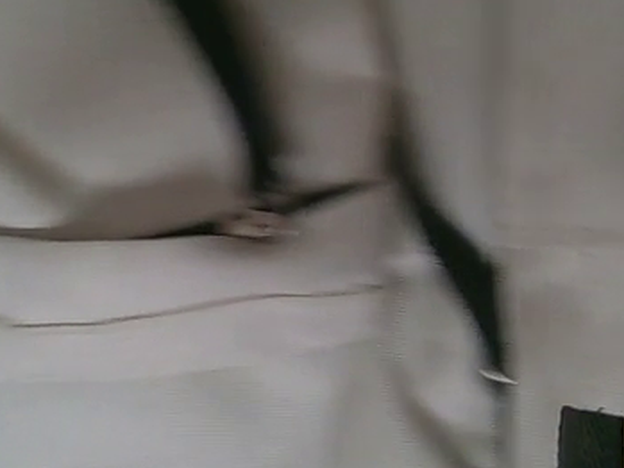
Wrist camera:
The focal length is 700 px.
Seen from the camera, which is farther off, pixel (x=68, y=370) or pixel (x=127, y=49)?
(A) pixel (x=68, y=370)
(B) pixel (x=127, y=49)
=> (A) pixel (x=68, y=370)
Report the depth value at pixel (x=519, y=324).
(A) 1.5 inches
(B) 6.5 inches
(C) 2.5 inches
(D) 4.0 inches
=> (B) 6.5 inches
Depth to pixel (x=140, y=122), please.
(A) 6.0 inches
(B) 8.7 inches
=> (A) 6.0 inches
Estimate how far from the lens pixel (x=340, y=172) is.
(A) 3.0 inches
(B) 6.0 inches
=> (B) 6.0 inches
camera to pixel (x=118, y=392) distance pls
(A) 4.3 inches
(B) 17.0 inches
(C) 10.8 inches
(D) 6.8 inches
=> (D) 6.8 inches
What is the depth value of pixel (x=438, y=38)?
(A) 5.8 inches
(B) 2.2 inches
(C) 3.6 inches
(D) 9.4 inches
=> (A) 5.8 inches
